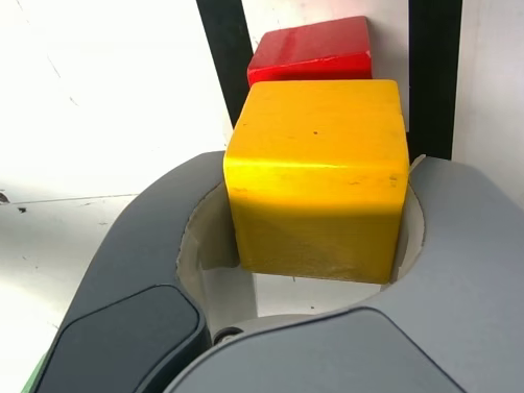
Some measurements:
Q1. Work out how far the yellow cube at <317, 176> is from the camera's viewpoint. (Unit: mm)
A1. 90

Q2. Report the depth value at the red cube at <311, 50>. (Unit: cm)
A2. 13.5

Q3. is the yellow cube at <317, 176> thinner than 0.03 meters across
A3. no

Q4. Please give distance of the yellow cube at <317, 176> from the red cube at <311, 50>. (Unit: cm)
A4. 6.3

